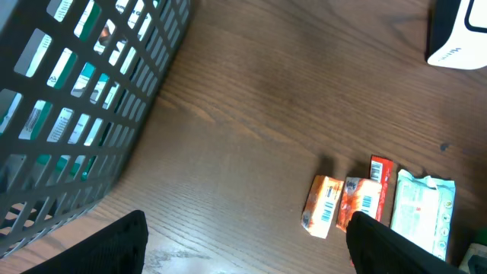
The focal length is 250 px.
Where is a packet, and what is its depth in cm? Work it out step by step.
Pixel: (327, 186)
Edges: (311, 234), (329, 178)
Span in pixels = √((329 − 311)² + (234 − 178)²) = 59 px
Actual span ≈ 7.3 cm
Distance from the camera = focal length × actual span ÷ span in pixels = 250 × 7.3 ÷ 59 = 30.9 cm
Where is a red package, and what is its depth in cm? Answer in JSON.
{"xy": [381, 164], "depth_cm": 36.0}
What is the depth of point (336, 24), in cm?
38.9
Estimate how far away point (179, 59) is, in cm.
37.9
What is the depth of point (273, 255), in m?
0.35
